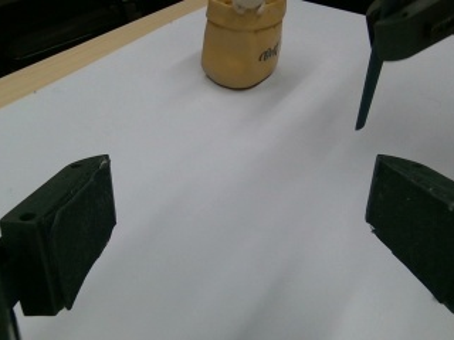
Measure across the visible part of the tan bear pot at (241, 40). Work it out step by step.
True span ≈ 7.3 cm
Edges: (205, 38), (280, 47)
Apparent span = √((280 − 205)² + (47 − 38)²) = 76 px
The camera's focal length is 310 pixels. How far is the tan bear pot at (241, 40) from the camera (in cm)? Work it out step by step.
Depth = focal length × true span / apparent span = 310 × 7.3 / 76 = 29.8 cm
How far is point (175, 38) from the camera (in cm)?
39.0
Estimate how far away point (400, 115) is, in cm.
28.4
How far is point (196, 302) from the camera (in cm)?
17.2
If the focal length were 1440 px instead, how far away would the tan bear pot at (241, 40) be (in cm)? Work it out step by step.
Depth = focal length × true span / apparent span = 1440 × 7.3 / 76 = 138.3 cm
